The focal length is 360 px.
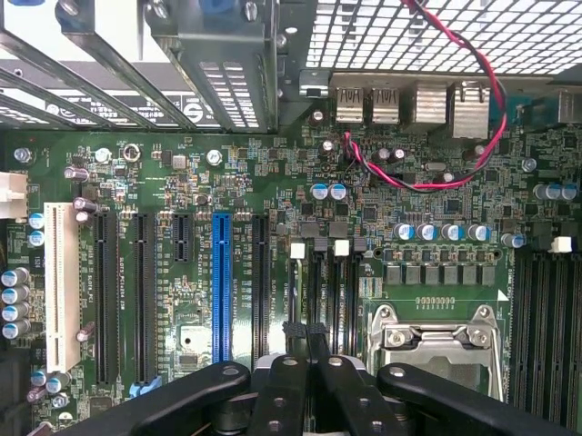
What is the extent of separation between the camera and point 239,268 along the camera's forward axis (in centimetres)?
19.3

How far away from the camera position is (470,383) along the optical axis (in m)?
0.197

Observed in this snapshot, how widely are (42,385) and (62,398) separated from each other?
0.042ft

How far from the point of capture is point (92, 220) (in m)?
0.183

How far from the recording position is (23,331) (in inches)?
7.34

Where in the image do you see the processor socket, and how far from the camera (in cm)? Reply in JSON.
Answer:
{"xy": [436, 341], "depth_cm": 19.1}

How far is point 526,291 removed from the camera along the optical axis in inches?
7.71

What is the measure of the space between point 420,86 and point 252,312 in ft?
0.460

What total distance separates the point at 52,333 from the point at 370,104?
197 millimetres

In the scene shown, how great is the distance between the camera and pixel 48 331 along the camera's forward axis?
0.582 feet

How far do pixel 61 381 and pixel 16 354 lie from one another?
0.026 m

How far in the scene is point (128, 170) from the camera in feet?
0.620

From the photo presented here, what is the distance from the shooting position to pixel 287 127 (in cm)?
19.1

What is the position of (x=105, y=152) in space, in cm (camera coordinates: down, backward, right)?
(-3.7, -18.8, -9.8)

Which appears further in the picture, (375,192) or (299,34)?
(375,192)

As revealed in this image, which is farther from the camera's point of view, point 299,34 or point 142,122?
point 142,122

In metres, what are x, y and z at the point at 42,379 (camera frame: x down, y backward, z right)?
(0.082, -0.185, -0.129)

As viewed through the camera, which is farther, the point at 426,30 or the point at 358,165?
the point at 358,165
